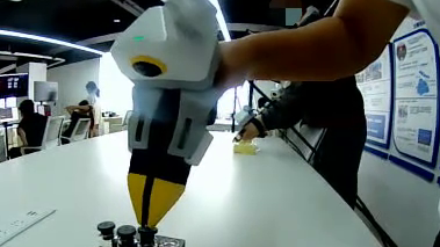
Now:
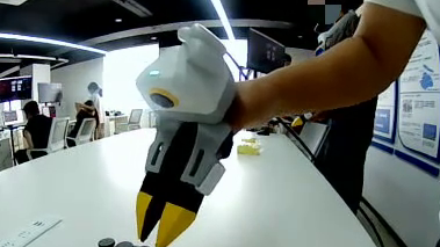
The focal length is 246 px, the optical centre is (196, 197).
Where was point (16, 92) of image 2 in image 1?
[12, 89]
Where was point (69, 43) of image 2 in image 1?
[66, 42]
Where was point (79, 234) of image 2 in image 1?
[73, 223]
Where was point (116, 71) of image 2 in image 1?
[112, 72]
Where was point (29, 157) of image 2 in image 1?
[23, 153]
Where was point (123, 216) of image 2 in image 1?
[120, 206]
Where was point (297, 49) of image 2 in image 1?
hidden
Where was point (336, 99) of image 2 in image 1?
moved
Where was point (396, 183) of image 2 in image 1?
[390, 188]
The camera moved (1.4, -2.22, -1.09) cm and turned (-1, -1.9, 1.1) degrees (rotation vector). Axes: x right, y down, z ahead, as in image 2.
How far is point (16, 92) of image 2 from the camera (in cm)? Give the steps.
Same point in image 1: (12, 89)
Lens distortion: too large to triangulate
Depth ~ 247.1 cm
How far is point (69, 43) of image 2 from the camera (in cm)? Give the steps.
Same point in image 1: (66, 42)
Lens distortion: too large to triangulate
Depth ~ 409.2 cm
